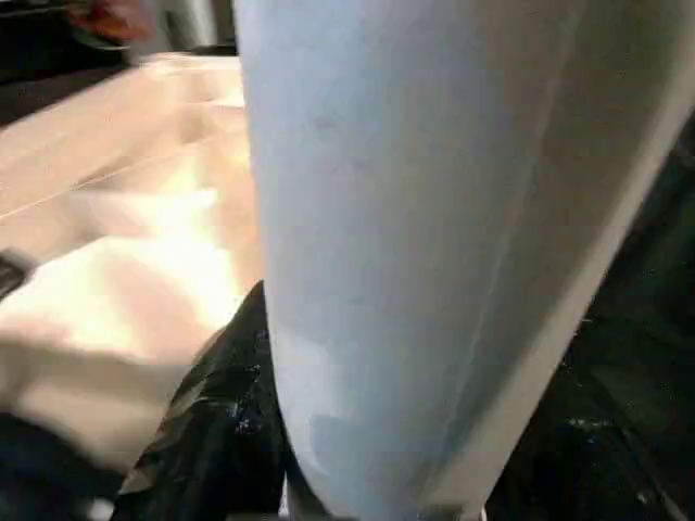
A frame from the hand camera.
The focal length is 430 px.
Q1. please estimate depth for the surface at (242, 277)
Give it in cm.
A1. 17.9 cm

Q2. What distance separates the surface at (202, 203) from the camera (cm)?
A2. 22.6 cm

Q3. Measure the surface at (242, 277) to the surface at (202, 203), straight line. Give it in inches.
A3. 2.7 in

